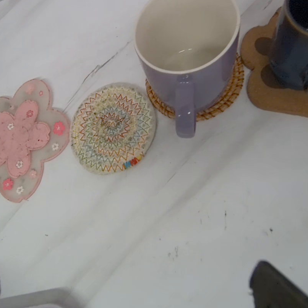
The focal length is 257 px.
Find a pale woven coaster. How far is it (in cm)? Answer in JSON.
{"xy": [111, 130], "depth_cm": 29.8}
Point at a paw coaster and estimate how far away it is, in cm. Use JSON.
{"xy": [300, 103], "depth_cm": 24.6}
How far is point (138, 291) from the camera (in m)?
0.237
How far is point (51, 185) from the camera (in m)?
0.304
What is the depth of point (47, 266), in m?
0.271
